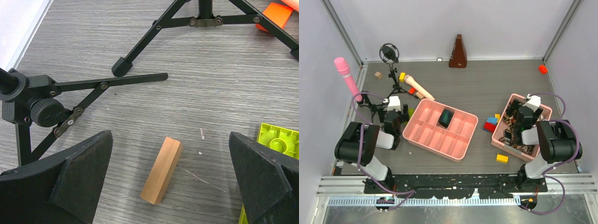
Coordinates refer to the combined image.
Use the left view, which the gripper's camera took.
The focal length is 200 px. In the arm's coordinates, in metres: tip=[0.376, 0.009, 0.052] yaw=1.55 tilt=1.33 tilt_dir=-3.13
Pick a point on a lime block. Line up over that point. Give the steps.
Lime block: pixel (281, 140)
Spot straight below the gripper: (172, 142)
Gap right in the image ≈ 0.086 m
Gap up in the image ≈ 0.000 m
Image right, in the arm's axes = (cos(yaw), sin(yaw)) = (cos(1.55), sin(1.55)) = (0.021, 1.000)
Image up, in the arm's axes = (-sin(yaw), cos(yaw)) = (-1.000, 0.021)
Move = gap right × image right + gap up × image up = 0.086 × (0.021, 1.000) + 0.000 × (-1.000, 0.021) = (0.002, 0.086) m
Goal = tip + move = (0.376, 0.009) + (0.002, 0.086) = (0.378, 0.095) m
Distance to move = √(0.002² + 0.086²) = 0.086 m
Lined up to begin with (within 0.02 m)? 0.086 ≥ 0.02, so no
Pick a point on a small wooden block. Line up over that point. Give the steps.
Small wooden block: pixel (162, 169)
Spot straight below the gripper: (172, 142)
Gap right in the image ≈ -0.007 m
Gap up in the image ≈ -0.021 m
Image right, in the arm's axes = (cos(yaw), sin(yaw)) = (cos(1.55), sin(1.55)) = (0.021, 1.000)
Image up, in the arm's axes = (-sin(yaw), cos(yaw)) = (-1.000, 0.021)
Move = gap right × image right + gap up × image up = -0.007 × (0.021, 1.000) + (-0.021) × (-1.000, 0.021) = (0.021, -0.007) m
Goal = tip + move = (0.376, 0.009) + (0.021, -0.007) = (0.397, 0.002) m
Distance to move = √(0.021² + (-0.007)²) = 0.022 m
Lined up to begin with (within 0.02 m)? 0.022 ≥ 0.02, so no
